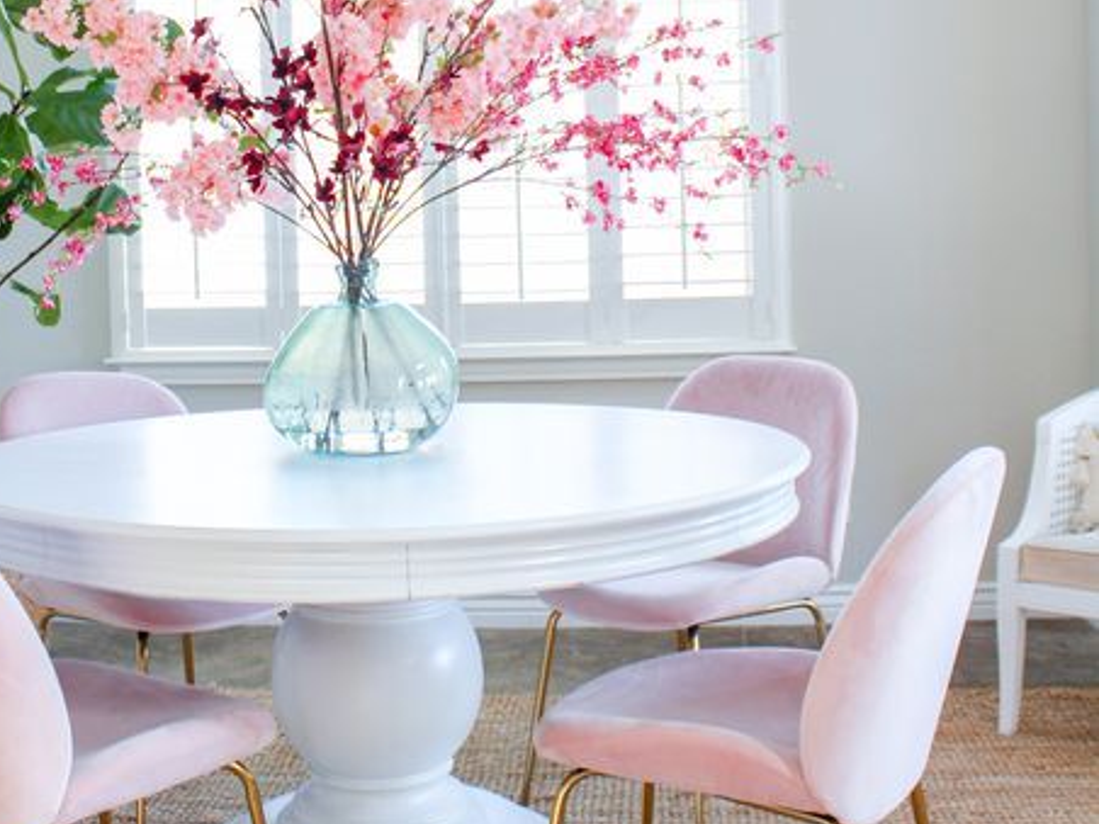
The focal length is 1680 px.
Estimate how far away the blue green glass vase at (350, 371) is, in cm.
250.2
